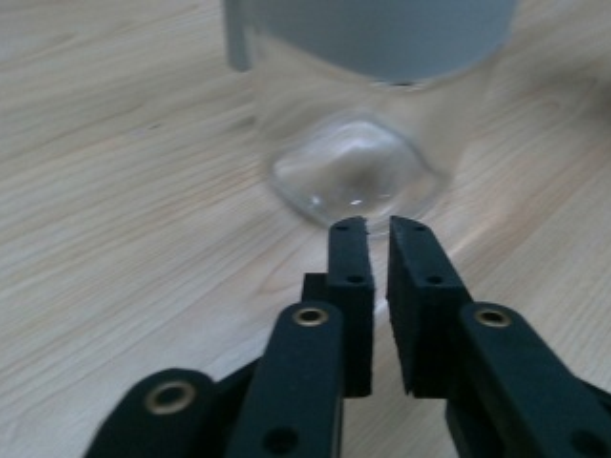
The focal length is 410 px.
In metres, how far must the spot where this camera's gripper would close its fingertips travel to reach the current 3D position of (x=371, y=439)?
0.052

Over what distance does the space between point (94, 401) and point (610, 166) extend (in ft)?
0.766

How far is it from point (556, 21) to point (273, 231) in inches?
11.67

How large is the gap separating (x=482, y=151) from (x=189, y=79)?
16.0cm

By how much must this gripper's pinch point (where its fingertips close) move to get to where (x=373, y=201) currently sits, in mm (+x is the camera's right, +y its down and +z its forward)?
(10, -18, 60)

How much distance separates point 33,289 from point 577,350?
181mm

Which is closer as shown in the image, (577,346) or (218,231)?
(577,346)

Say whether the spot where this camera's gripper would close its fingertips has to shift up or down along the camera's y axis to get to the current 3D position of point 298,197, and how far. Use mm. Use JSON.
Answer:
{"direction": "up", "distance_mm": 19}

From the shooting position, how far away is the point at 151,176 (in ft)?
0.587

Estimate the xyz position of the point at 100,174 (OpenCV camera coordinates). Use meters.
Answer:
(-0.086, -0.023, 0.179)

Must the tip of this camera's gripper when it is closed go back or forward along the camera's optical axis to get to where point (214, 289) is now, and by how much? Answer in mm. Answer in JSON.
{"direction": "forward", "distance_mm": 32}

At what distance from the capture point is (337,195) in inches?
6.78

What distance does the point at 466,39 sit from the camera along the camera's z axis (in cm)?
10.5

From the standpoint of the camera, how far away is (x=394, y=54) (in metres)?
0.104

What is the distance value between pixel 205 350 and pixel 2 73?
201 mm

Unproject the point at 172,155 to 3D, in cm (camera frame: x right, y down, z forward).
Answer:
(-5.9, -3.3, 18.8)

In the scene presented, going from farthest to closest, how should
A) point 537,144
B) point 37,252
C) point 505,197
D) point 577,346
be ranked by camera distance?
point 537,144, point 505,197, point 37,252, point 577,346

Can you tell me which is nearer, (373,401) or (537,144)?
(373,401)

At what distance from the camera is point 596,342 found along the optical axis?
0.427 ft

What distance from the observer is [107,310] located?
0.138 m

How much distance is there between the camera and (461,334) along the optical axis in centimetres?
6.9

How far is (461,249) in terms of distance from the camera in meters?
0.156

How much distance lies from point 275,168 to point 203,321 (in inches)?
2.93

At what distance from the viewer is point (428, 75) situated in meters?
0.109

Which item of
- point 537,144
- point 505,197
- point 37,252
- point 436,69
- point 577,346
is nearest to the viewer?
point 436,69

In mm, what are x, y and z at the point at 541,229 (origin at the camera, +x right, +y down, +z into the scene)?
(98, 0, 163)

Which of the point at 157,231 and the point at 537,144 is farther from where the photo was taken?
the point at 537,144
